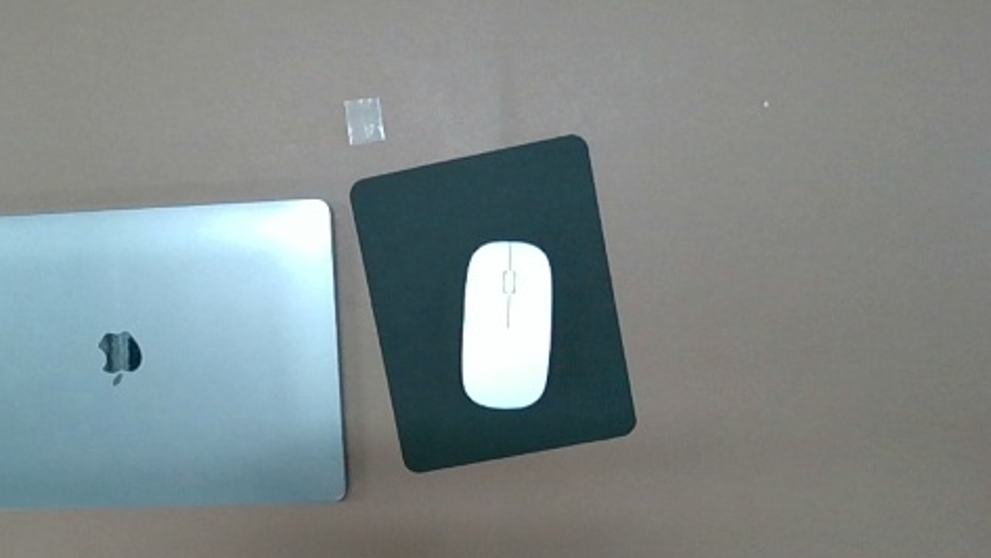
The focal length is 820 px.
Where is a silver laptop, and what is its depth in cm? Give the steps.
Position in the image: (124, 359)
Edges: (120, 210), (136, 503)
Size in pixels = sqrt((136 - 120)**2 + (503 - 210)**2) = 293 px
Physical size ~ 20.9 cm
Distance from the camera = focal length * physical size / size in pixels = 820 * 20.9 / 293 = 58.5 cm
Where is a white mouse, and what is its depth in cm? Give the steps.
Position in the image: (508, 292)
Edges: (503, 408), (511, 243)
Size in pixels = sqrt((511 - 503)**2 + (408 - 243)**2) = 165 px
Physical size ~ 11.3 cm
Distance from the camera = focal length * physical size / size in pixels = 820 * 11.3 / 165 = 56.2 cm
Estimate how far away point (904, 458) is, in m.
0.548
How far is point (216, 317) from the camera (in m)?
0.563
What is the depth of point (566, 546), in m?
0.573
